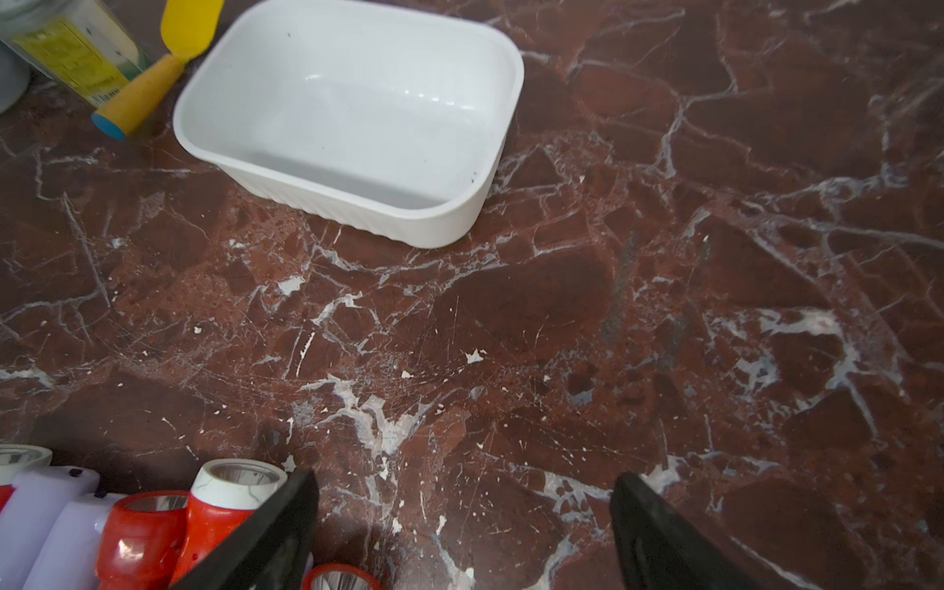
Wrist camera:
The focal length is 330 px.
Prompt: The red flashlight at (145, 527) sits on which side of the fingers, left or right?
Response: left

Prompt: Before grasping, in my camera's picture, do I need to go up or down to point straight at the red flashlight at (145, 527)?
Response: down

